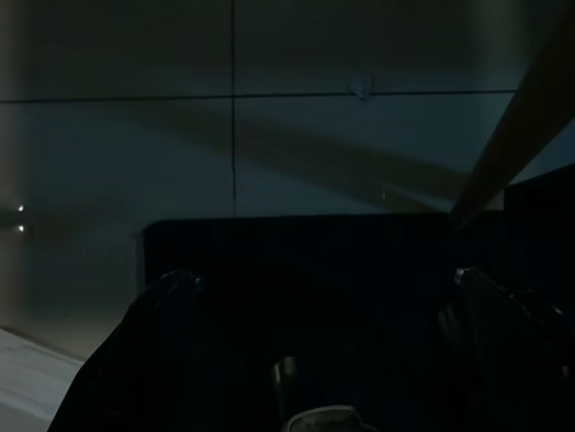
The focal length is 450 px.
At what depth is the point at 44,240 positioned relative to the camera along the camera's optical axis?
25.08 inches

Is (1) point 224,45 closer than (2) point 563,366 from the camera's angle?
No

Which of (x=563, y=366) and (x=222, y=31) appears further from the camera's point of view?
(x=222, y=31)

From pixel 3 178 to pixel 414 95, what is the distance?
618mm

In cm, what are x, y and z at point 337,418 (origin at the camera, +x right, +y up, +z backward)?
(4.0, -16.0, -35.1)

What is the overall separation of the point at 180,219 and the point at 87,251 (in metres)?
0.14

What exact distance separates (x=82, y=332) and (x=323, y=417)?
0.41 meters

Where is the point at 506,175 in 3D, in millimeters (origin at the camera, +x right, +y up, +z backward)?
(202, 37, -413)

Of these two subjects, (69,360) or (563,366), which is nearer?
(563,366)

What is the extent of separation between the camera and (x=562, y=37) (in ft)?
0.82

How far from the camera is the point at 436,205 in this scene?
0.65 meters

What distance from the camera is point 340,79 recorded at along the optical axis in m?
0.67

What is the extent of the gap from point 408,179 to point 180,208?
0.33m

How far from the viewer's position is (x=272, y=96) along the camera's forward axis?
0.67m

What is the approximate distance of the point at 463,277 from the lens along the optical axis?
108mm

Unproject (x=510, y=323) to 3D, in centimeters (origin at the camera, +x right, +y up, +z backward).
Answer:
(4.3, -2.1, -8.6)

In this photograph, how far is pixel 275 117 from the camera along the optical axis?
66.5 cm

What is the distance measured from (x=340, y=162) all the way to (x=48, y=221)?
0.43m

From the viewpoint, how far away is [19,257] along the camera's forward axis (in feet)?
2.08

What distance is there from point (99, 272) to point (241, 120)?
300mm

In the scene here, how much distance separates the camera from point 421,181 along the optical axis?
65.2 centimetres
